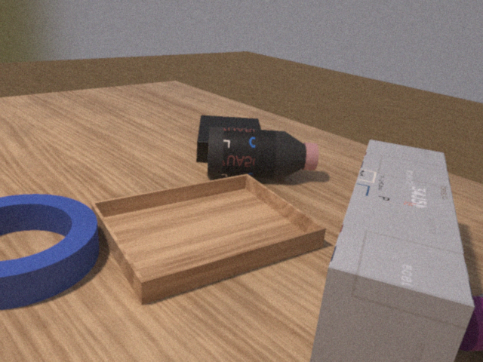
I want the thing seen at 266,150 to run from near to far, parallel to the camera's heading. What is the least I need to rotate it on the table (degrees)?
85°.
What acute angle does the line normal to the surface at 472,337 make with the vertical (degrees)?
90°.
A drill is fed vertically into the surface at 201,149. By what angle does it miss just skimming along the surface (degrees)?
0°.
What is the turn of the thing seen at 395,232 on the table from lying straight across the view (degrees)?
69°.
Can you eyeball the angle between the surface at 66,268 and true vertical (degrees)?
0°.
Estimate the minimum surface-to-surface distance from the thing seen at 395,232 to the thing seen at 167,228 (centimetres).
1.7cm.
